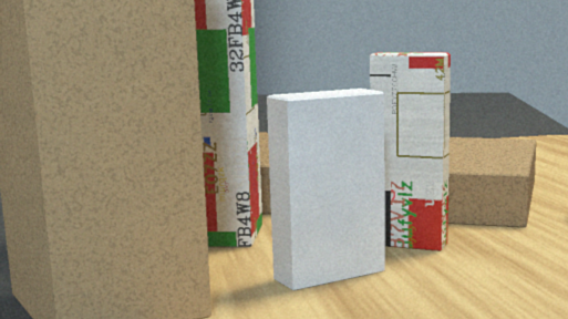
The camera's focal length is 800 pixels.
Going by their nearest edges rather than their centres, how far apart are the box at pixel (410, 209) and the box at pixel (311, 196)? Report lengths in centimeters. 2.5 centimetres
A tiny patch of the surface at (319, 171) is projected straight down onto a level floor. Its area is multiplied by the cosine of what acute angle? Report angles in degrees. 90°
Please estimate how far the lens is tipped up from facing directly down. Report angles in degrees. 80°
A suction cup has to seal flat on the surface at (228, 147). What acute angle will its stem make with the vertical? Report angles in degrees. 90°
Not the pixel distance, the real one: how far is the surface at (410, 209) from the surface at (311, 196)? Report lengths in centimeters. 6.8 centimetres
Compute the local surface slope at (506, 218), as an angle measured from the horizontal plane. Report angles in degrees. 90°
